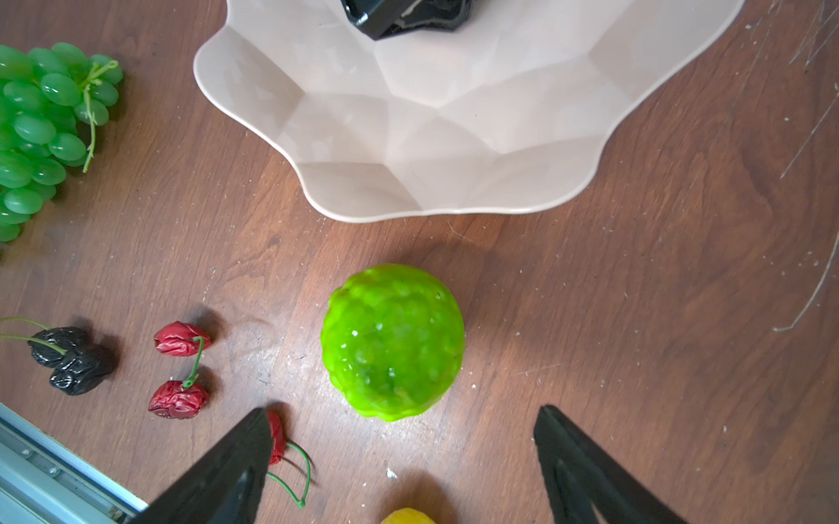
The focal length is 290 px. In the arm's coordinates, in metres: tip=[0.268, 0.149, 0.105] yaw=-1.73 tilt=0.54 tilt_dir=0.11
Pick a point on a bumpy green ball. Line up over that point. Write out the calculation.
Bumpy green ball: at (392, 339)
Spot straight below the gripper: (412, 384)
Gap right in the picture ≈ -0.008 m
Gap up in the picture ≈ 0.018 m
Picture right, in the arm's axes = (cos(yaw), sin(yaw)) = (cos(-1.73), sin(-1.73)) = (-0.159, -0.987)
Picture up, in the arm's axes = (-sin(yaw), cos(yaw)) = (0.987, -0.159)
Move = gap right * picture right + gap up * picture up = -0.008 * (-0.159, -0.987) + 0.018 * (0.987, -0.159) = (0.019, 0.005) m
Goal = tip + move = (0.268, 0.149) + (0.019, 0.005) = (0.287, 0.154) m
Distance to move = sqrt(0.019^2 + 0.005^2) = 0.01965 m
Lined up before the move (within 0.02 m)? 0.01965 < 0.02, so yes
